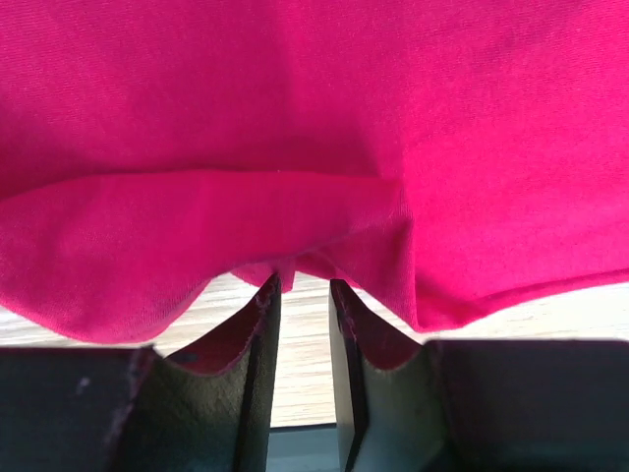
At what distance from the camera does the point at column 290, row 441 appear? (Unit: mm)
about 267mm
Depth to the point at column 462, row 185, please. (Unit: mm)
about 131mm
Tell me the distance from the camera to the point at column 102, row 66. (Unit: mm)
about 106mm
